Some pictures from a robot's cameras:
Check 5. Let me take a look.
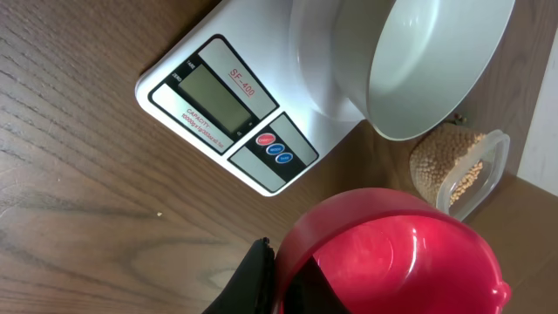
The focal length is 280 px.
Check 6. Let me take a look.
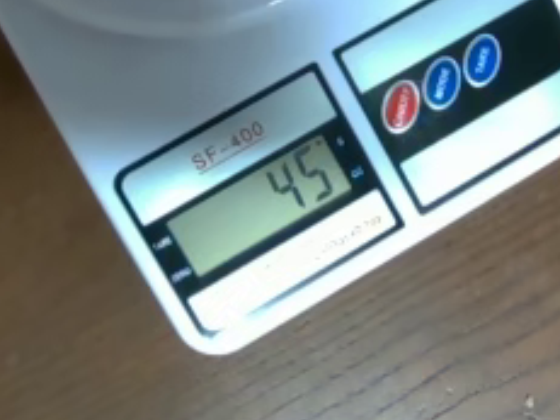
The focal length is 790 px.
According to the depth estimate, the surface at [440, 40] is 0.23 meters from the camera.
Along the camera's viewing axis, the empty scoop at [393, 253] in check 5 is 0.10 meters out.
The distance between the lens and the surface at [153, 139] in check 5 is 0.19 meters.
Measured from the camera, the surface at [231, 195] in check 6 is 0.23 meters away.
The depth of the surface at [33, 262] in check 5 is 0.19 meters.
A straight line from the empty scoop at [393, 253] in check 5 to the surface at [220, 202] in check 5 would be 0.18 meters long.
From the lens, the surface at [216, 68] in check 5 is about 0.16 meters away.
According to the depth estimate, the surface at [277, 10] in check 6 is 0.22 meters from the camera.
